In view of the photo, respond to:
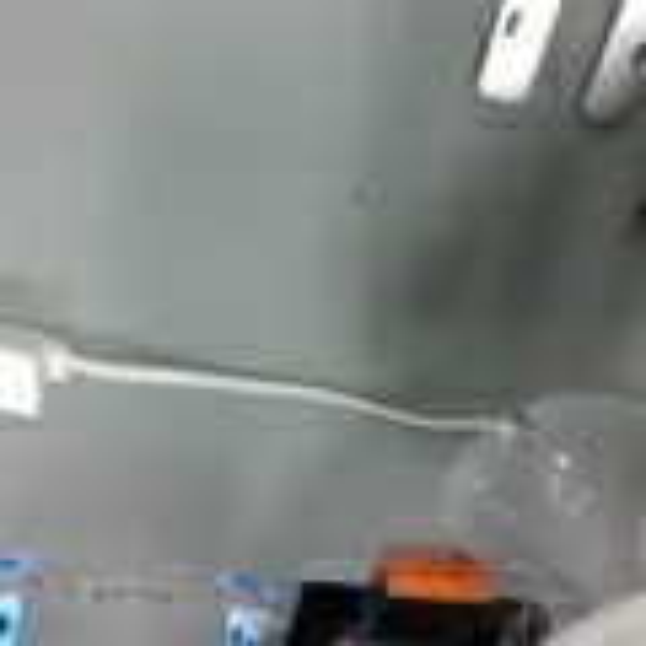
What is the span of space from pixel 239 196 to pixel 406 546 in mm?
221

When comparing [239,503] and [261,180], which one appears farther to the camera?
[239,503]

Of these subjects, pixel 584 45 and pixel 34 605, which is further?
pixel 34 605

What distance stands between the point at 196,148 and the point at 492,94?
0.12 metres

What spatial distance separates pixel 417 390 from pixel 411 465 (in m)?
0.05

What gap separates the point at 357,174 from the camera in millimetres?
340

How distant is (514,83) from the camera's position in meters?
0.33

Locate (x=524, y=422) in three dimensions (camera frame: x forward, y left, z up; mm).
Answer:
(420, -90, -38)

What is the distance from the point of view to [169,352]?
37.2cm

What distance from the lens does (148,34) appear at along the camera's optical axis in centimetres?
30.3

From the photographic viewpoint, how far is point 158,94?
12.36 inches

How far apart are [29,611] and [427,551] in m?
0.27

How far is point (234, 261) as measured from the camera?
35.3cm

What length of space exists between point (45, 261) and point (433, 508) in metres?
0.23

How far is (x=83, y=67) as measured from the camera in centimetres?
30.6

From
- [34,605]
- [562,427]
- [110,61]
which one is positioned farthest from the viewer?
[34,605]

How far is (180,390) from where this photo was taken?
38.7 cm

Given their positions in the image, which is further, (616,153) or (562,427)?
(562,427)

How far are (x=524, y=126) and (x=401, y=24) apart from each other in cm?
6.7

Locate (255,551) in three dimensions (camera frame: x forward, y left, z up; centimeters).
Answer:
(44.2, 5.0, -11.0)

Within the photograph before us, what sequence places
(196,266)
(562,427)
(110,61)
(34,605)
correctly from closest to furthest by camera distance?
(110,61)
(196,266)
(562,427)
(34,605)

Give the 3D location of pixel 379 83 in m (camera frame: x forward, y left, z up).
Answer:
(0.322, -0.012, 0.104)

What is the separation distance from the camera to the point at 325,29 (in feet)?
1.02
